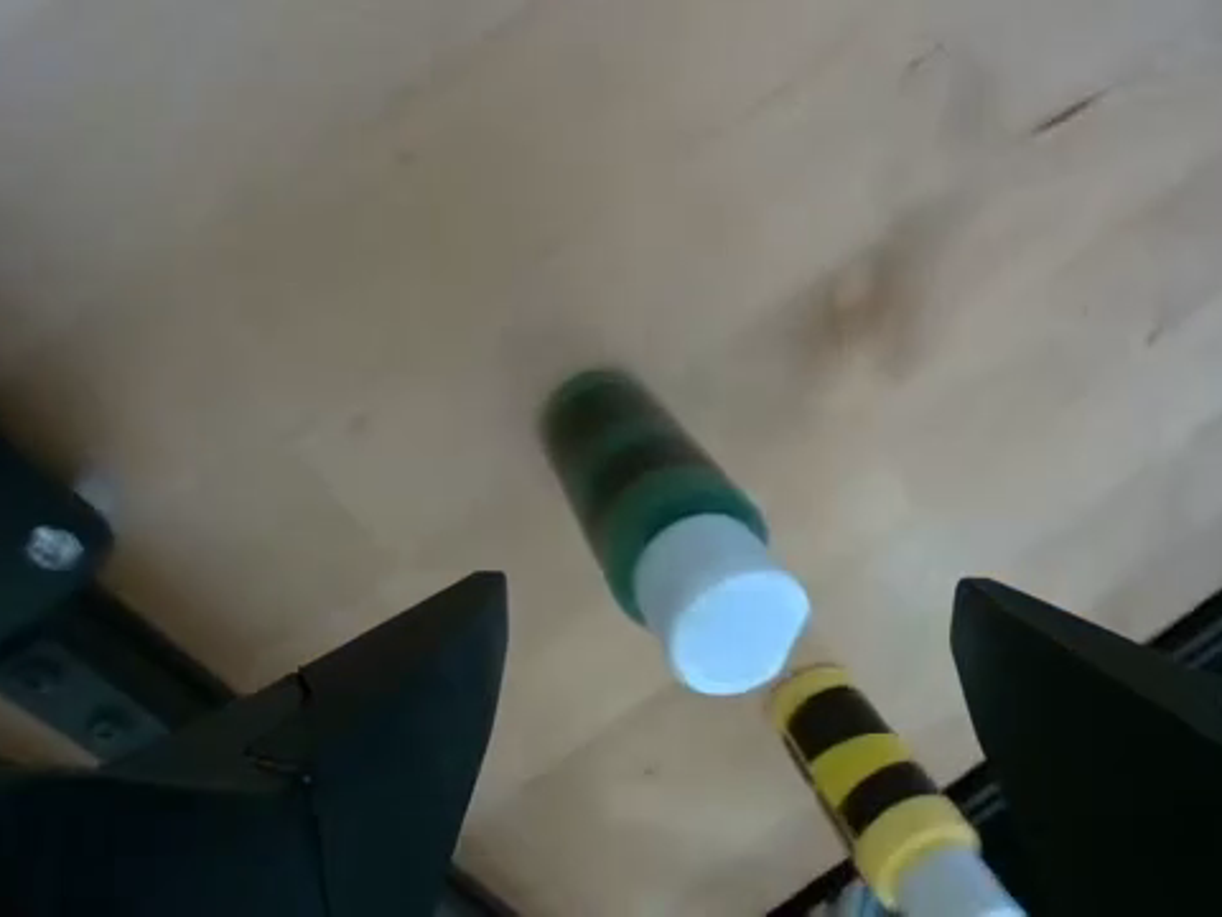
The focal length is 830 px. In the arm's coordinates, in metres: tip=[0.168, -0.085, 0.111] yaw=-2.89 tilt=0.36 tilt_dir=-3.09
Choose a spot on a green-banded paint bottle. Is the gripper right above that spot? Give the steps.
Green-banded paint bottle: at (675, 531)
Where the gripper would land: (529, 360)
Gap right in the image ~ 0.010 m
Gap up in the image ~ -0.012 m
Image right, in the arm's axes = (cos(yaw), sin(yaw)) = (cos(-2.89), sin(-2.89)) = (-0.969, -0.249)
Image up, in the arm's axes = (-sin(yaw), cos(yaw)) = (0.249, -0.969)
Move = gap right * image right + gap up * image up = 0.010 * (-0.969, -0.249) + (-0.012) * (0.249, -0.969) = (-0.013, 0.009) m
Target = tip + move = (0.168, -0.085) + (-0.013, 0.009) = (0.155, -0.076) m
Distance to move = sqrt((-0.013)**2 + 0.009**2) = 0.016 m
Lined up (within 0.02 m)? 0.016 < 0.02, so yes
